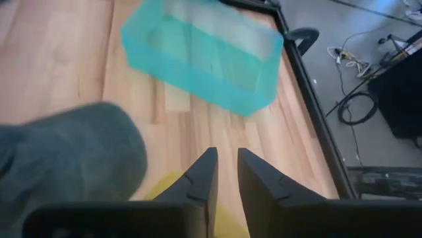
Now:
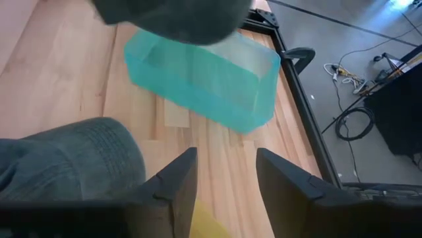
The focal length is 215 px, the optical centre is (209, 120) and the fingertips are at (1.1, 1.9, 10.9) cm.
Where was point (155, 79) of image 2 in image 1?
[154, 62]
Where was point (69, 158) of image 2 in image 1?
[71, 146]
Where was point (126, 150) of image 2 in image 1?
[127, 135]
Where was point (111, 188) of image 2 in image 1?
[113, 175]
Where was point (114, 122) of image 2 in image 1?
[115, 108]
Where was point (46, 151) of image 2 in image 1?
[46, 137]
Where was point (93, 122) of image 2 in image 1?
[95, 109]
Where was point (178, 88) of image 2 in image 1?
[179, 71]
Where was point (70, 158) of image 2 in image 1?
[72, 146]
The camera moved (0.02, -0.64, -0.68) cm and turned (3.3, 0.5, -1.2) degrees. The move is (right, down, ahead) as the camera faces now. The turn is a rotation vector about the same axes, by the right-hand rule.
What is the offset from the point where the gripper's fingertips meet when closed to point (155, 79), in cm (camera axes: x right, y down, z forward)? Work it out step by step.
In image 1: (154, 62)
Lens distortion: small
Without the rotation = (154, 62) rotated by (-3.3, -0.5, 1.2) degrees = (154, 74)
Parallax in y = 74 - 79 = -5 px, too small to triangulate
Depth by eye ~ 34.1 cm
Right of the camera = (x - centre x) * depth / focal length = (155 - 209) * 34.1 / 215 = -8.6 cm
Down from the camera = (y - centre y) * depth / focal length = (79 - 120) * 34.1 / 215 = -6.5 cm
From the fingertips = (right, down, depth) - fingertips = (-8.6, -6.5, 34.1) - (1.1, 1.9, 10.9) = (-9.7, -8.4, 23.2) cm
Between the fingers? no
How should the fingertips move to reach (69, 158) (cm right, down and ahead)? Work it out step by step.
In image 1: (71, 146)
Lens distortion: small
Without the rotation = (71, 146) rotated by (-3.3, -0.5, 1.2) degrees = (67, 156)
Parallax in x = 67 - 69 = -2 px, too small to triangulate
Depth by eye ~ 23.4 cm
Right of the camera ~ -15.5 cm
Down from the camera ~ 4.3 cm
From the fingertips = (right, down, depth) - fingertips = (-15.5, 4.3, 23.4) - (1.1, 1.9, 10.9) = (-16.6, 2.4, 12.5) cm
Between the fingers? no
